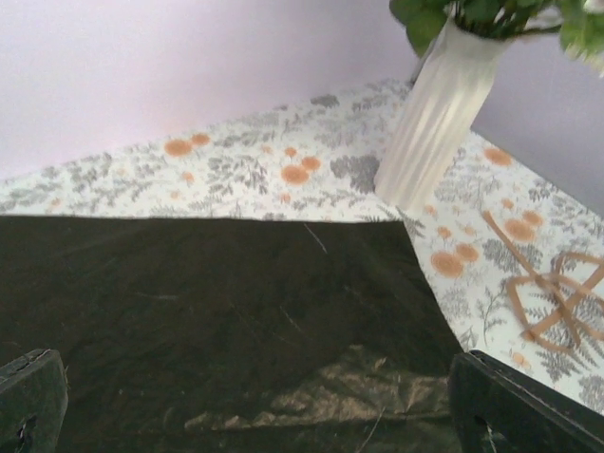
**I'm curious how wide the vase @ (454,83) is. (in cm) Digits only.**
8.0

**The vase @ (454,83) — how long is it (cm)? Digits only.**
23.1

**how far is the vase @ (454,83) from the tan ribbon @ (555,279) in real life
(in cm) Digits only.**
28.9

